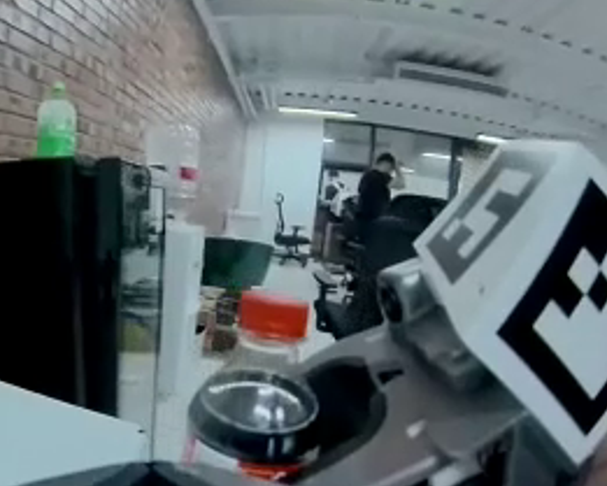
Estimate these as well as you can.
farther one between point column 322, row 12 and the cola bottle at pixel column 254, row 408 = point column 322, row 12
